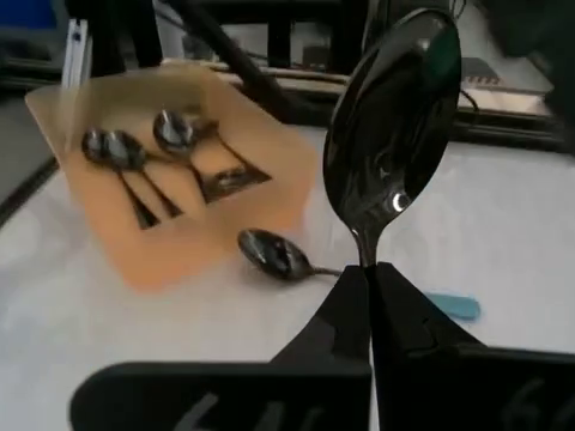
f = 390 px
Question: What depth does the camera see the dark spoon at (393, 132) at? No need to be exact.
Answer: 11 cm

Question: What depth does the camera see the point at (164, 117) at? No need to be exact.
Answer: 45 cm

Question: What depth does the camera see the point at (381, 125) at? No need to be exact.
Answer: 10 cm

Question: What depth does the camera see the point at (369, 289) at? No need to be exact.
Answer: 9 cm

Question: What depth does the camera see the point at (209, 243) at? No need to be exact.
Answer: 34 cm

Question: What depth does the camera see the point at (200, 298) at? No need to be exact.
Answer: 31 cm

